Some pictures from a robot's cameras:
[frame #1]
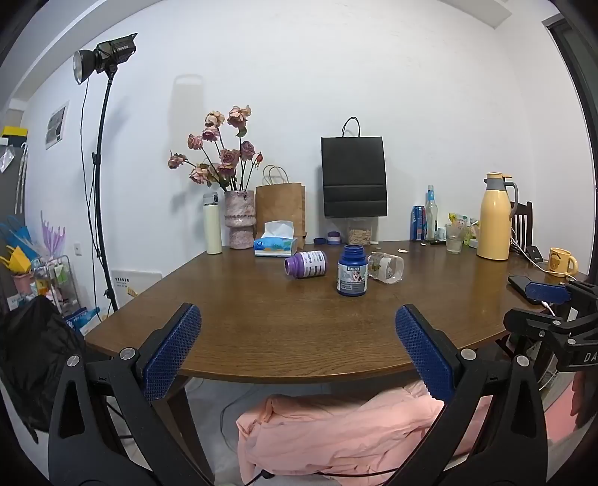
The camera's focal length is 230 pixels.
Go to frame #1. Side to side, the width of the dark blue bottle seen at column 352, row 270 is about 6.1cm.
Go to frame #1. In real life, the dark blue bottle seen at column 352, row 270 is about 10.5cm long.
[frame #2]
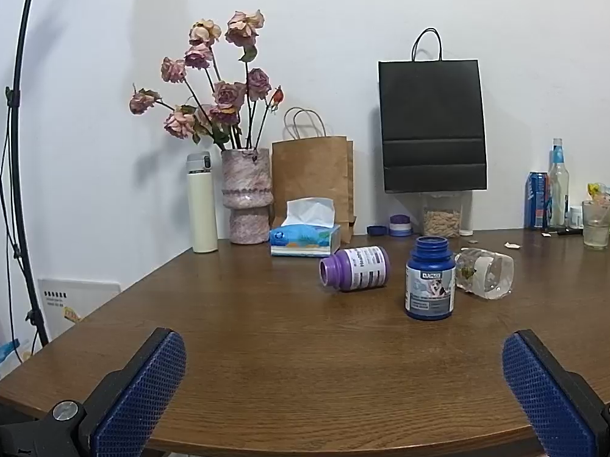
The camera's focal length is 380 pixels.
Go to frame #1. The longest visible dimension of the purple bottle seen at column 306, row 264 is 10.1cm.
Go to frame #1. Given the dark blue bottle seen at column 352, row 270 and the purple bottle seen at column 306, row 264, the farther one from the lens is the purple bottle.
